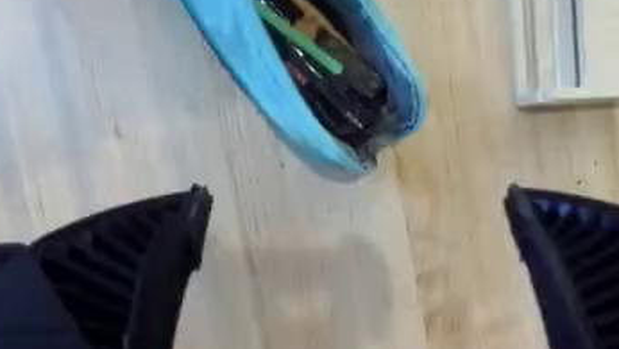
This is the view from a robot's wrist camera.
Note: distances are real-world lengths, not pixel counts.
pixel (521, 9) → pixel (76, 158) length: 39 cm
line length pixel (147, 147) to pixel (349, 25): 18 cm
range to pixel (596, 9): 52 cm
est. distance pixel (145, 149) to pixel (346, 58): 17 cm
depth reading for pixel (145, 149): 52 cm
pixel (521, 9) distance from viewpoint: 56 cm
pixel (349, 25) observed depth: 50 cm
